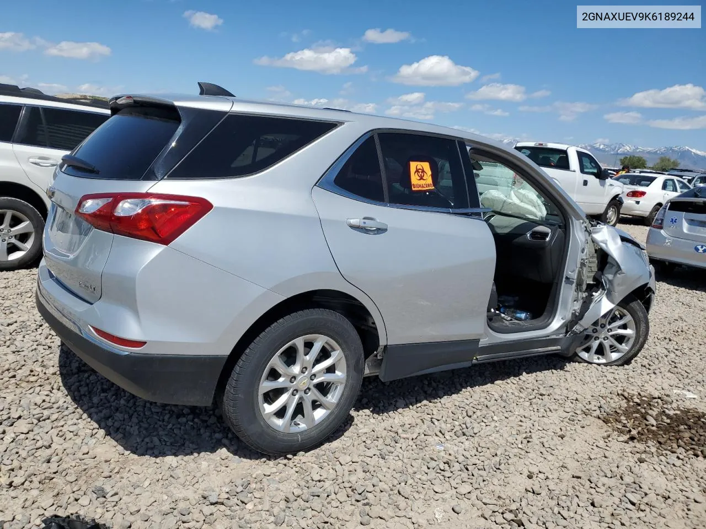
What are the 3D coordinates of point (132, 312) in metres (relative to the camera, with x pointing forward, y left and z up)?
(2.43, 0.98, -0.21)

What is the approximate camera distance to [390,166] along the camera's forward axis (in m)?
3.19

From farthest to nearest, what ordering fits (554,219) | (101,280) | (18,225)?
(18,225) > (554,219) > (101,280)

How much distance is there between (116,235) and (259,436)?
1227 millimetres

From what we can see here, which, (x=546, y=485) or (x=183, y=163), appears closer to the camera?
(x=183, y=163)

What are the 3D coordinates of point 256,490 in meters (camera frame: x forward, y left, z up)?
(2.74, 0.48, -1.14)

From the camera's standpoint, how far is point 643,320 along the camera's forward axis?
4.77 meters

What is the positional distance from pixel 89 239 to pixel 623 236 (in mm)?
4268

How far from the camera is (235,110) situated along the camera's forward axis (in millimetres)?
2729

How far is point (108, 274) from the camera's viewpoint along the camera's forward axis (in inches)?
96.9

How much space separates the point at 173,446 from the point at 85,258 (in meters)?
1.16

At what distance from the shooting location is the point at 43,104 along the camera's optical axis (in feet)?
19.7

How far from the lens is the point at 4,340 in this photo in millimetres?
3902

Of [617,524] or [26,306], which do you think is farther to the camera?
[26,306]

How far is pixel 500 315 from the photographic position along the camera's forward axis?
169 inches

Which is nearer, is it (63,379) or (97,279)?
(97,279)

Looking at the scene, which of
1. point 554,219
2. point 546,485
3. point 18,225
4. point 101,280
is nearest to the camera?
point 101,280

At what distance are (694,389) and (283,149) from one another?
13.1ft

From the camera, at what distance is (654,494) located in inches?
120

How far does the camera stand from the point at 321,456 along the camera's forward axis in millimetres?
3088

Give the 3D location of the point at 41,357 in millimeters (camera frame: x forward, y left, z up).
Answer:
(3732, 2125, -634)

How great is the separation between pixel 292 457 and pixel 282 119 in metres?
1.84

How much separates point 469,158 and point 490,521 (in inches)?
85.0
